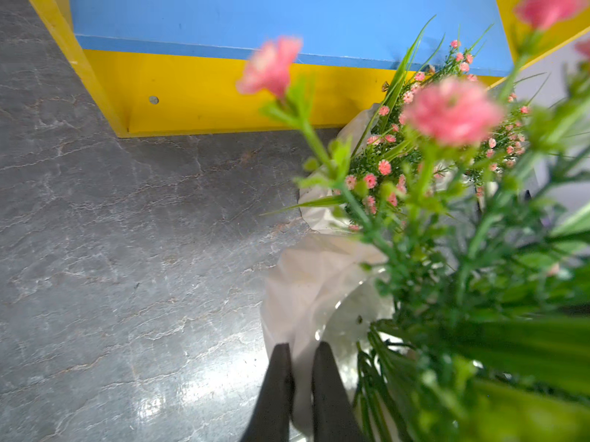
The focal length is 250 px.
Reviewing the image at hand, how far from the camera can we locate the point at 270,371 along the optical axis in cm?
7.8

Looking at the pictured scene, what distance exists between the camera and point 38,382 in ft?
0.770

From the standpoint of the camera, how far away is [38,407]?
0.233m

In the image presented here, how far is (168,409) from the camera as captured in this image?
26.9 cm

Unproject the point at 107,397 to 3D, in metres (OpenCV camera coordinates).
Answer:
(-0.189, 0.167, 0.251)

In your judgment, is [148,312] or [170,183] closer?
[148,312]

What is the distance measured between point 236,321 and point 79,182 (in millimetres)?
225

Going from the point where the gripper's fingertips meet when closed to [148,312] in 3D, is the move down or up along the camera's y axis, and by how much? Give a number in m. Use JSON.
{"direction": "down", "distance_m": 0.045}

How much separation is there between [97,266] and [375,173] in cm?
29.3

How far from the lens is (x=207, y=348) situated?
290mm

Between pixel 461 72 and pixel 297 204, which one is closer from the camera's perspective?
pixel 461 72

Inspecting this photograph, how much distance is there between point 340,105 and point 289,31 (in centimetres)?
19.7

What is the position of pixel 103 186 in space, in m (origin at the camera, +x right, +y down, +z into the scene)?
(-0.211, -0.036, 0.273)

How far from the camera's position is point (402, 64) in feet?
0.830

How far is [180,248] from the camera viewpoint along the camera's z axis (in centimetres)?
29.3

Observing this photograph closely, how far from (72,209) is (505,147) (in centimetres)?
50.5

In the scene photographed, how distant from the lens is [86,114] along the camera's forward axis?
27.5 cm

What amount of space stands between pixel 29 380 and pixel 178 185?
0.720 ft

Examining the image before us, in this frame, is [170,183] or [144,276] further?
[170,183]

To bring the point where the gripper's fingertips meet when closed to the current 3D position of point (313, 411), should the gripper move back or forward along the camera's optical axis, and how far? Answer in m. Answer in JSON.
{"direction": "back", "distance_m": 0.022}

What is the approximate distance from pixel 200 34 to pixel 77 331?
0.932ft

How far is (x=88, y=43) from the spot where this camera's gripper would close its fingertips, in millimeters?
221

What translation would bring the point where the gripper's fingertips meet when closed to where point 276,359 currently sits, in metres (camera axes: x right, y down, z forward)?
(-0.006, -0.006, -0.013)

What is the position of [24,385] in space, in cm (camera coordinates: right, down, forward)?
(-25.0, 14.2, 23.1)

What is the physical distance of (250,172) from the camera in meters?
0.336
